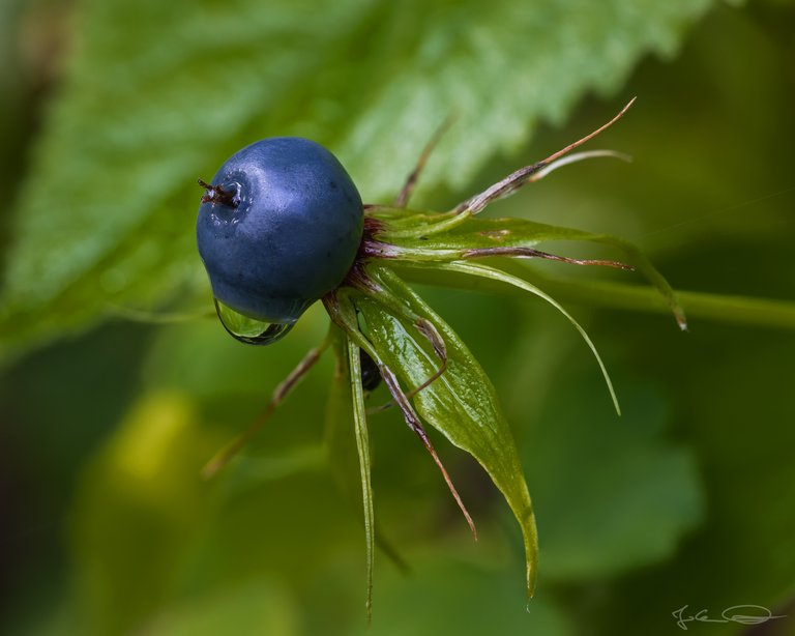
### Edge to edge, how wide is the blue-black fruit at (277, 228)? Report lengths in centimeters.
1.1 cm

### Please estimate how far the water droplet on berry at (251, 326) lies from the blue-black fruit at (277, 228). Report lengths in centimeters.
0.9 cm

